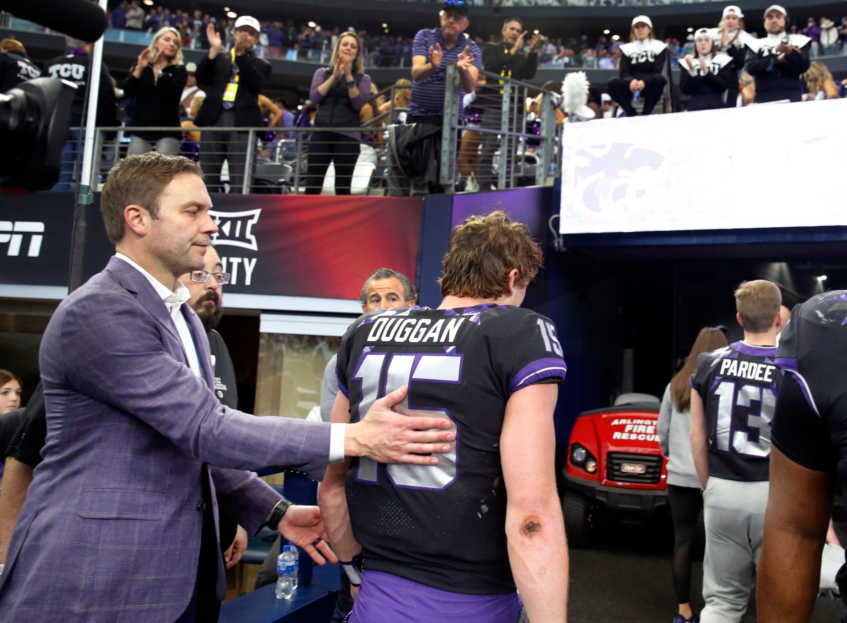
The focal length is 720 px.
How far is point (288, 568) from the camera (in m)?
3.09
